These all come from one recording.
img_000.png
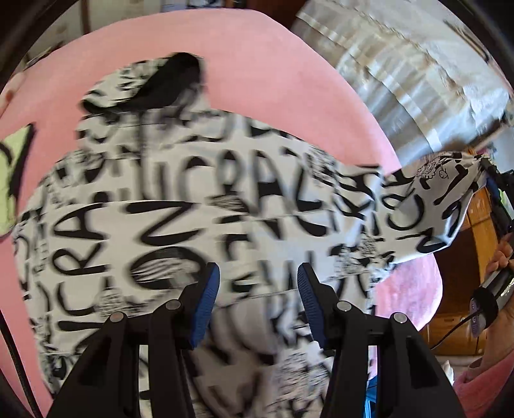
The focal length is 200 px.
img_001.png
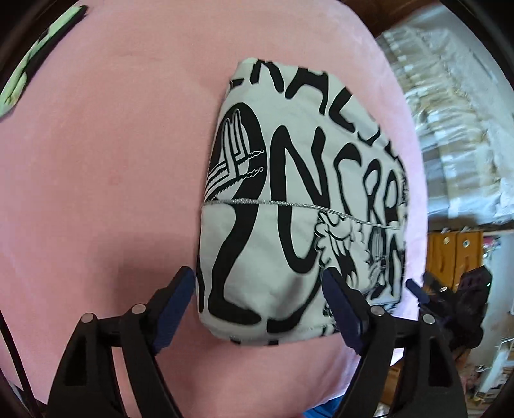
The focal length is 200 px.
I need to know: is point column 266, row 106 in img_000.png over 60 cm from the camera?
no
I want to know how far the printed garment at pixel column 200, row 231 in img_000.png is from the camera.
26.7 cm
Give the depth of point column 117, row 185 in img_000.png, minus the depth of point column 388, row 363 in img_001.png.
21.0 cm
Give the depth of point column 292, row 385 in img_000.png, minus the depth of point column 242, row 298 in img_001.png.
8.4 cm
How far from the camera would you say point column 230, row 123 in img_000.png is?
32.3 cm
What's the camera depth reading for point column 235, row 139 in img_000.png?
32.1 cm
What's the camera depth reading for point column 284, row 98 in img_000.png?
40.9 cm
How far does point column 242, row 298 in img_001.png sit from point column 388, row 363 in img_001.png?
10.9 cm
